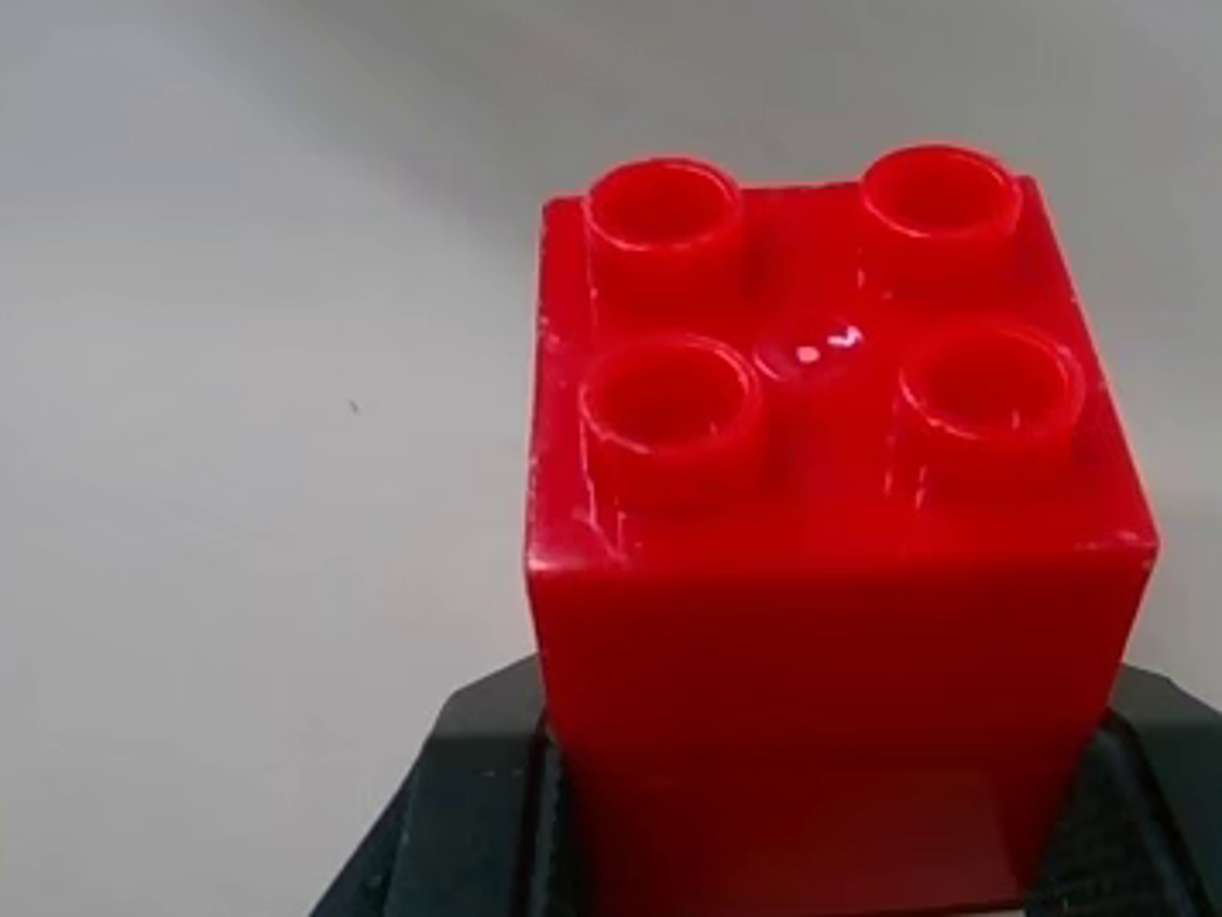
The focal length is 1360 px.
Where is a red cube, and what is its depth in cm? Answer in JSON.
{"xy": [842, 544], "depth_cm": 6.7}
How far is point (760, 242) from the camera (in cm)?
8.5
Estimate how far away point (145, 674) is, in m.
0.105
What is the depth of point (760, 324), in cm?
8.0
